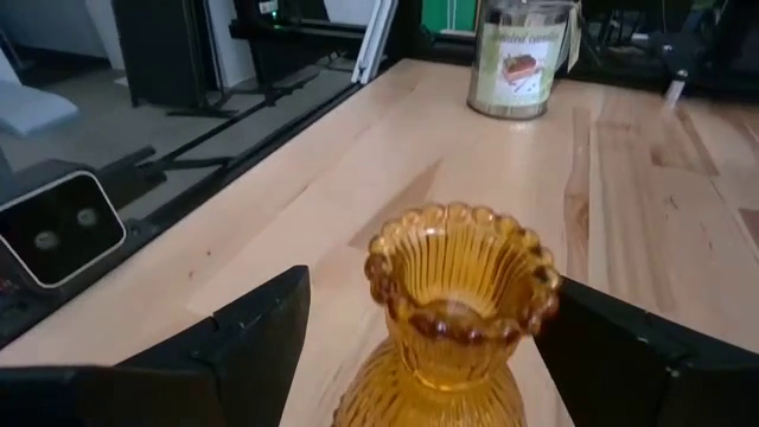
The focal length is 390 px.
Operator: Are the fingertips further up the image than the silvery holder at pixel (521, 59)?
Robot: No
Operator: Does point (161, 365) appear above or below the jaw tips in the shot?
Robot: Below
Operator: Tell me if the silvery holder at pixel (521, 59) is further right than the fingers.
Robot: Yes
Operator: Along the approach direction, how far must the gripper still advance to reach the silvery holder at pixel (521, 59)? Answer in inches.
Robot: 9.9 inches
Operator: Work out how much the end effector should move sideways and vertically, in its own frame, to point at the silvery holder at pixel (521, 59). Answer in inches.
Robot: 4.0 inches to the right; 2.5 inches up
